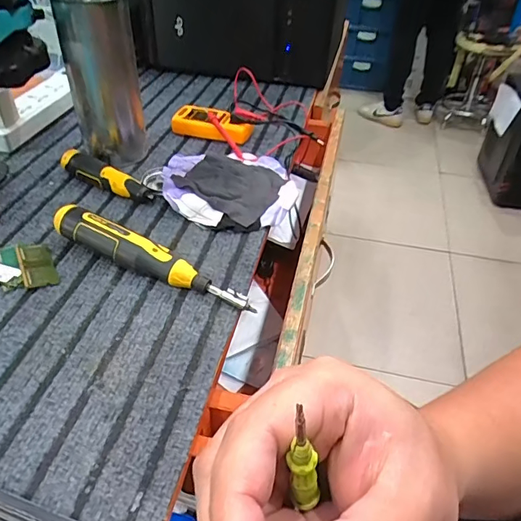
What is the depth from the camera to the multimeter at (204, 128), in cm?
69.0
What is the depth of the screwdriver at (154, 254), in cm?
44.8
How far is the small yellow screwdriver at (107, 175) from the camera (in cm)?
56.7
